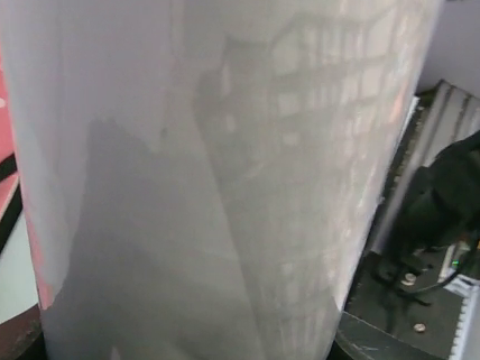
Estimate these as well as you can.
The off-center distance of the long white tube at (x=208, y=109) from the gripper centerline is 4 mm to the right.
